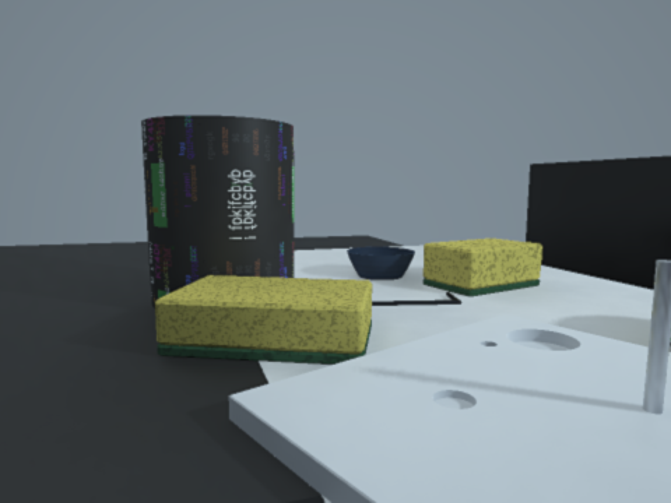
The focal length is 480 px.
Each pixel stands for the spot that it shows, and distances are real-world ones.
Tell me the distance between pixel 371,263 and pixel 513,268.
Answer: around 12.7 centimetres
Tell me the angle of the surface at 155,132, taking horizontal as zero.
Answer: around 90°
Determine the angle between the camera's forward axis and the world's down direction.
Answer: around 82°
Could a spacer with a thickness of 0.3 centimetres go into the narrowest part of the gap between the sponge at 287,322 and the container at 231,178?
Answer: yes
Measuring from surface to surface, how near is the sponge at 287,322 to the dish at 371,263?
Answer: around 14.1 centimetres
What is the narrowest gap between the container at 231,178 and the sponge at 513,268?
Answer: around 12.3 centimetres
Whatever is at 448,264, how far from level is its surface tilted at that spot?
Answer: around 90°
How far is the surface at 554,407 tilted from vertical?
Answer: around 90°
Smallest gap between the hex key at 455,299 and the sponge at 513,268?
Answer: around 1.0 centimetres
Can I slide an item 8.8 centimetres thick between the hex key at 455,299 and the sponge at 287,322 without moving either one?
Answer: no
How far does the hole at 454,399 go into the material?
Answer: around 0.3 centimetres
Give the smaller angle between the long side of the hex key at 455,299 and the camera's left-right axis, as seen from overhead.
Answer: around 5°
